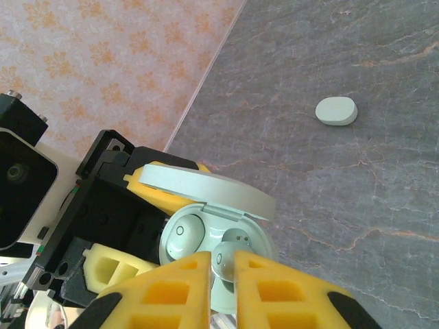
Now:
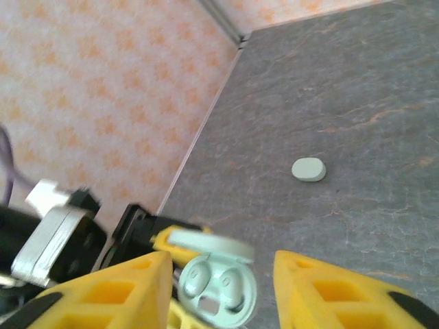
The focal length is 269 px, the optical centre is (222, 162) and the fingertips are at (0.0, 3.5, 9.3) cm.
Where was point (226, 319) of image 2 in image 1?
[222, 298]
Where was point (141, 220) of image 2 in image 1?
[116, 152]
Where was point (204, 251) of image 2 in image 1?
[197, 199]
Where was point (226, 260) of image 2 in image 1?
[227, 213]
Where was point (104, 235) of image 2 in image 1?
[53, 166]
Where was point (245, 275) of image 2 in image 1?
[256, 233]
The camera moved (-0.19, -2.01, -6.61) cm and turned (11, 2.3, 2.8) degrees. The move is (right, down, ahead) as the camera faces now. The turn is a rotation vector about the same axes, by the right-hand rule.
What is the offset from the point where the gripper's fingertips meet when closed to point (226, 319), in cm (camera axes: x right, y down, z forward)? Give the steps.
Same point in image 1: (222, 298)
Lens distortion: small
With the camera's turn undone = (222, 298) rotated by (-11, -2.3, -2.8) degrees = (219, 371)
Parallax in y = 371 - 319 = 52 px
Pixels from centre = 371 - 162 = 209 px
Depth = (focal length × move down - pixels from centre × move ahead) / parallax = (269 × (-2.01) - 209 × (-6.61)) / 52 = (-540.69 - (-1381.49)) / 52 = 840.8 / 52 = 16.2 cm
Right of the camera = (x - centre x) × depth / focal length = (226 - 222) × 16.2 / 269 = 0.2 cm
Down from the camera = (y - centre y) × depth / focal length = (319 - 162) × 16.2 / 269 = 9.5 cm
Offset = (right, down, depth) - fingertips = (0.2, 9.5, 16.2) - (0.0, 3.5, 9.3) = (0.2, 6.0, 6.9) cm
Would closing now pinch that exact spot? no
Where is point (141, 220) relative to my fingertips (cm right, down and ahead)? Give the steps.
Same point in image 1: (116, 152)
Lens distortion: small
With the camera's turn undone = (116, 152) rotated by (-11, -2.3, -2.8) degrees = (103, 210)
Parallax in x = 103 - 141 = -38 px
Pixels from centre = 103 - 222 = -119 px
Depth = (focal length × move right - pixels from centre × move ahead) / parallax = (269 × (-0.19) - (-119) × (-6.61)) / (-38) = (-51.11 - 786.59) / (-38) = -837.7 / (-38) = 22.0 cm
Right of the camera = (x - centre x) × depth / focal length = (141 - 222) × 22.0 / 269 = -6.6 cm
Down from the camera = (y - centre y) × depth / focal length = (220 - 162) × 22.0 / 269 = 4.7 cm
Offset = (right, down, depth) - fingertips = (-6.6, 4.7, 22.0) - (0.0, 3.5, 9.3) = (-6.6, 1.2, 12.7) cm
Would closing now pinch that exact spot? no
